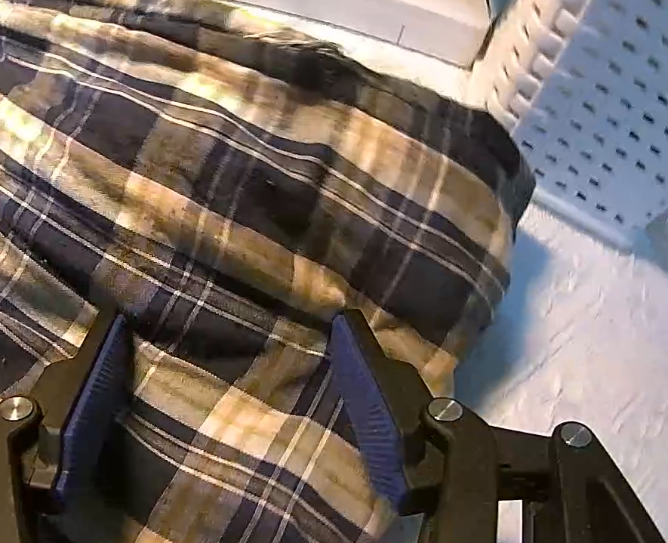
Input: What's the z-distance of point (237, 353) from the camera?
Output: approximately 0.114 meters
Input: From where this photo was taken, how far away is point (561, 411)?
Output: approximately 0.143 meters
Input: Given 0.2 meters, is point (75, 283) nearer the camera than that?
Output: yep
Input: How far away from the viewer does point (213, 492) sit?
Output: approximately 0.097 meters
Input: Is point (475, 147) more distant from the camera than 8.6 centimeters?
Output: yep
